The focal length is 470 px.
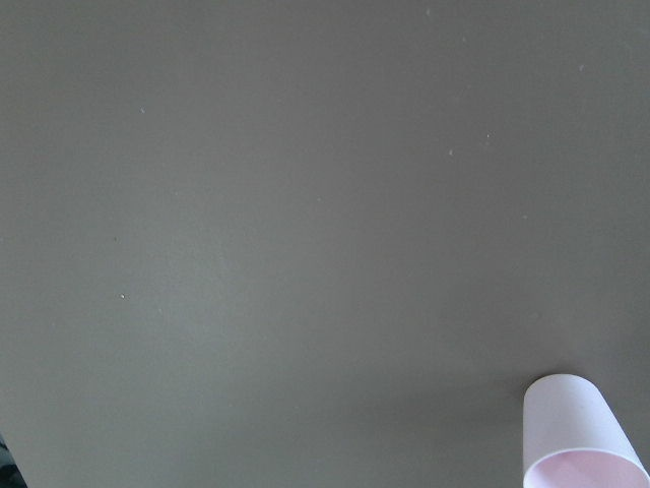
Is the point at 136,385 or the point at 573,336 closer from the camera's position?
the point at 573,336

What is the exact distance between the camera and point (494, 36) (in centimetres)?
27.8

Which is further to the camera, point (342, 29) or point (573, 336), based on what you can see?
point (573, 336)

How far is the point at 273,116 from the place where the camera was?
0.331 metres

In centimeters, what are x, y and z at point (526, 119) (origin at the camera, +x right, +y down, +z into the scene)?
(12.5, -7.9, 29.5)

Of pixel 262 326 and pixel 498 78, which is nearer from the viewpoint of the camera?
pixel 498 78

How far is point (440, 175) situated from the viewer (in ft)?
1.060

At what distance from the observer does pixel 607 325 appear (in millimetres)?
347

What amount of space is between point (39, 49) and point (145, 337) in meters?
0.264

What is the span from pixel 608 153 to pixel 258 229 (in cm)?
24.8

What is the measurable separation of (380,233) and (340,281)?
55mm

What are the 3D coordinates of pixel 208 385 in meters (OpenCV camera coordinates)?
(-0.117, 0.140, 0.475)

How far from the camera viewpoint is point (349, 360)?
0.418 m

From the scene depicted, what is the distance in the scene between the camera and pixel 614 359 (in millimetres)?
358

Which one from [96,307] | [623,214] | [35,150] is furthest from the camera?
[96,307]

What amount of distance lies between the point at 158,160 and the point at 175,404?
271 mm

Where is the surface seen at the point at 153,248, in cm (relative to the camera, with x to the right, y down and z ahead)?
(-14.8, 0.1, 40.9)

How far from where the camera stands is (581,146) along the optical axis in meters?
0.295

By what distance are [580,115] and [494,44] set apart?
69mm

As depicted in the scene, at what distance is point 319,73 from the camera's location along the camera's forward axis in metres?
0.310

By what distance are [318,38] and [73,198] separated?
0.827ft

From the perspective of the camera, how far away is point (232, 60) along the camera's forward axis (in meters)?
0.319

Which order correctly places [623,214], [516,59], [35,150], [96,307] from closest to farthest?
[516,59] → [623,214] → [35,150] → [96,307]
